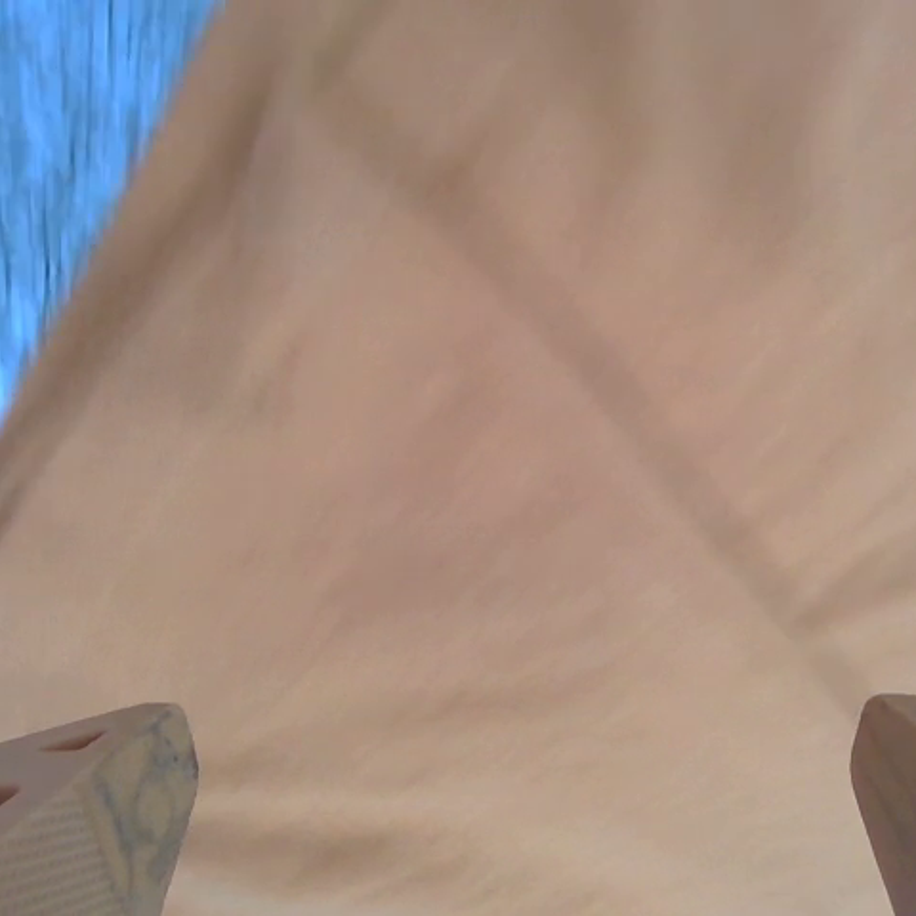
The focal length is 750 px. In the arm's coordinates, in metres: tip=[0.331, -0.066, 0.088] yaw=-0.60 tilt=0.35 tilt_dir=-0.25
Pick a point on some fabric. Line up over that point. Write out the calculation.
Fabric: at (550, 395)
Where the gripper would land: (403, 512)
Error right in the picture ~ 0.034 m
Error up in the picture ~ 0.023 m
Picture right, in the arm's axes = (cos(yaw), sin(yaw)) = (cos(-0.60), sin(-0.60)) = (0.825, -0.565)
Picture up, in the arm's axes = (-sin(yaw), cos(yaw)) = (0.565, 0.825)
Move = error right * picture right + error up * picture up = 0.034 * (0.825, -0.565) + 0.023 * (0.565, 0.825) = (0.041, 0.000) m
New position = tip + move = (0.331, -0.066) + (0.041, 0.000) = (0.372, -0.066) m
Length of the move = sqrt(0.041**2 + 0.000**2) = 0.041 m
Already lined up (within 0.02 m)? 0.041 >= 0.02, so no
